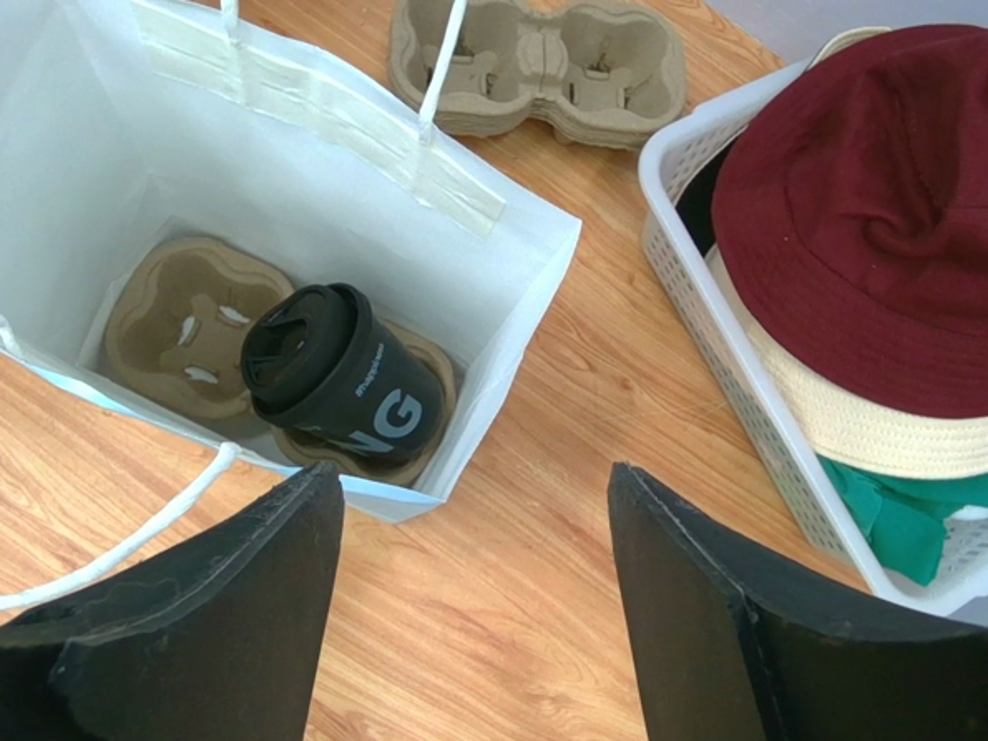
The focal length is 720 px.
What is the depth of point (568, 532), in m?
0.502
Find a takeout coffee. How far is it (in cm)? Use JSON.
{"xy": [336, 372], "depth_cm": 36.7}
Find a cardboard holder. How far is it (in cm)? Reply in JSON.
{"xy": [180, 323], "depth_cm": 47.6}
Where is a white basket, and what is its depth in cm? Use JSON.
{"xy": [751, 369], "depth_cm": 43.2}
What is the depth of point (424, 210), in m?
0.305
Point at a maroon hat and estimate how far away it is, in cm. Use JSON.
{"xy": [943, 201], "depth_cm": 35.3}
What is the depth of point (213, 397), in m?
0.444
